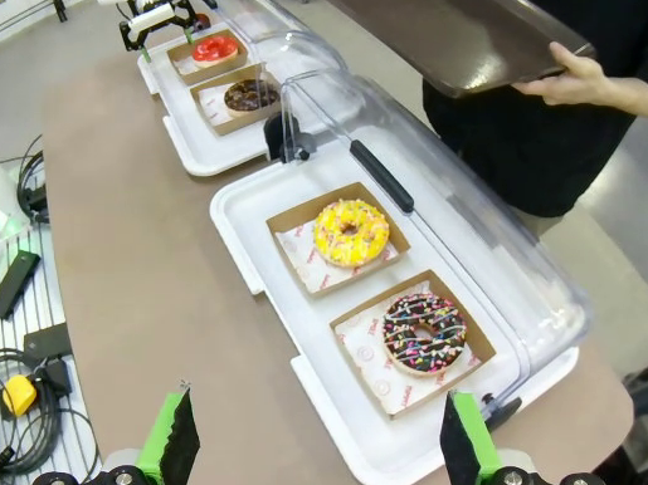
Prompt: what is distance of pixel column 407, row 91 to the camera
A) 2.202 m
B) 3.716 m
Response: A)

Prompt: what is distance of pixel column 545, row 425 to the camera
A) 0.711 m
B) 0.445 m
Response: B)

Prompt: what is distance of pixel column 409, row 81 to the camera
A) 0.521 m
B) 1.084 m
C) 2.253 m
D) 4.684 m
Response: C)

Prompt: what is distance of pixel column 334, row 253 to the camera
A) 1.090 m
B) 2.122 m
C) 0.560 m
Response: C)

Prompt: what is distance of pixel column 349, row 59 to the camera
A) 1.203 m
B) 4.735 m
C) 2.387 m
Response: C)

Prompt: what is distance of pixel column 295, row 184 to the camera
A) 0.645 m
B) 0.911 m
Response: A)

